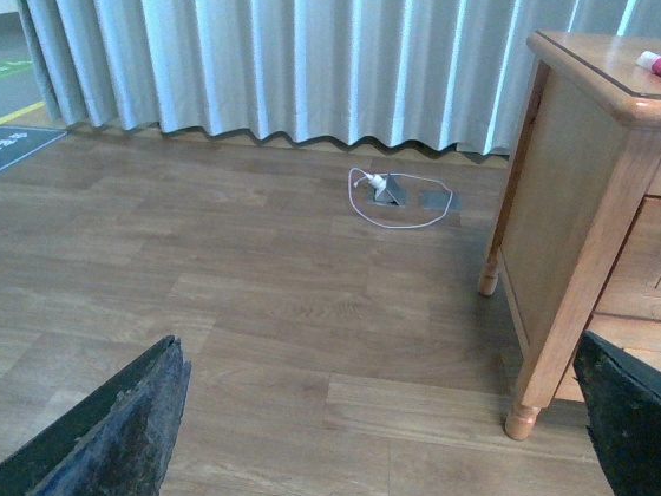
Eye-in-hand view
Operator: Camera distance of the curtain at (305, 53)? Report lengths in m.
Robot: 1.537 m
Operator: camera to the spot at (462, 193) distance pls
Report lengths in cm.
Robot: 145.5 cm
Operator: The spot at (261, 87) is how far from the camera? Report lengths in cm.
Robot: 160.6 cm
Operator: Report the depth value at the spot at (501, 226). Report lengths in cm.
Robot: 92.1 cm
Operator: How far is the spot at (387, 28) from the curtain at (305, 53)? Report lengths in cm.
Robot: 27.2 cm
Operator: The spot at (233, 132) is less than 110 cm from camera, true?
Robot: no
